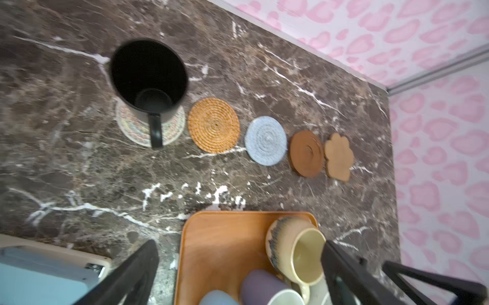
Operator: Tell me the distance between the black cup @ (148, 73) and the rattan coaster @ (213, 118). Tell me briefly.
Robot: Best guess: 12.8 cm.
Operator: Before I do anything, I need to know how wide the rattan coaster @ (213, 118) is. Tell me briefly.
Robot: Looks like 10.4 cm.
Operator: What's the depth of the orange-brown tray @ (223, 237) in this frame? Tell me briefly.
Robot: Roughly 32.0 cm.
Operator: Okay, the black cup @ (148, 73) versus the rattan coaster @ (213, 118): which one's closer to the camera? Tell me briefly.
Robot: The black cup, I think.
